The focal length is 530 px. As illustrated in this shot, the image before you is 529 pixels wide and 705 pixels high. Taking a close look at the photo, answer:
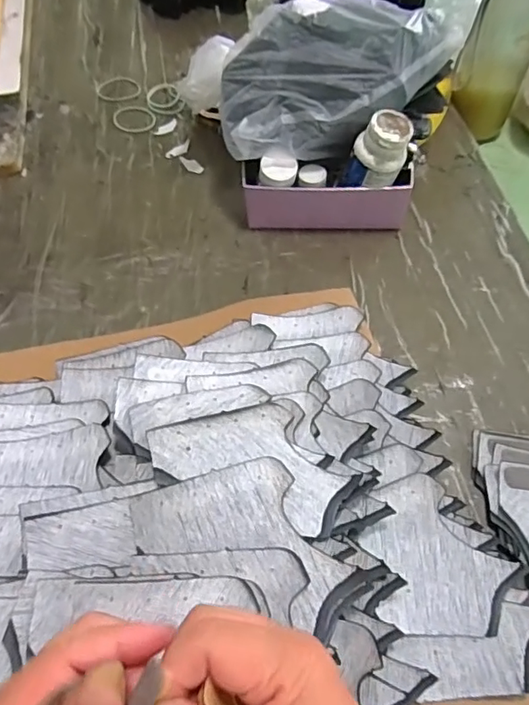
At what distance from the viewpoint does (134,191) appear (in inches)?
24.03

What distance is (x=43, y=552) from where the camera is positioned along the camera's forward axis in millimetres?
339

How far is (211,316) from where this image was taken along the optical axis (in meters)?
0.51

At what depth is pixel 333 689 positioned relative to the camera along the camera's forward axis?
20.8 centimetres

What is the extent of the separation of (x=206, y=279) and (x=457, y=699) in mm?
401

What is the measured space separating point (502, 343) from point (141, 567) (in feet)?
1.18

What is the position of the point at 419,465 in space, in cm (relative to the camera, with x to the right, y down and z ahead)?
(11.6, 8.5, 39.2)

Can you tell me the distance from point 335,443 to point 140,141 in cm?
47.0

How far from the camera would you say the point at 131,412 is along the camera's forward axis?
393 mm

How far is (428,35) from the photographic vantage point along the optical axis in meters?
0.47

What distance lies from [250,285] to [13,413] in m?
0.25

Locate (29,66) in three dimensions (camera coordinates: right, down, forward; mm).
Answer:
(-326, -396, 728)

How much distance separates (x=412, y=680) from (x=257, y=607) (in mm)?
118

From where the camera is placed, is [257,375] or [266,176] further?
[266,176]

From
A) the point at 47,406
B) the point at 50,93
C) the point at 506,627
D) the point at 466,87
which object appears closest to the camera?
the point at 506,627

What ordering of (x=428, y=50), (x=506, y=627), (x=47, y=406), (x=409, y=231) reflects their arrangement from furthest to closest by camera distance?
(x=409, y=231) → (x=428, y=50) → (x=47, y=406) → (x=506, y=627)

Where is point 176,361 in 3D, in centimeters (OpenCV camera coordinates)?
(-7.2, 0.7, 42.9)

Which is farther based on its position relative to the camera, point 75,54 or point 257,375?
point 75,54

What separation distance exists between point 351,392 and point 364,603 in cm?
15.5

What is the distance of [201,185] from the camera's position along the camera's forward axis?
608 millimetres

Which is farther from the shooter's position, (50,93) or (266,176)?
(50,93)

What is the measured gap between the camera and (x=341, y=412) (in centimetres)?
42.3

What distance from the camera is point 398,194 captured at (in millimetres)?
536
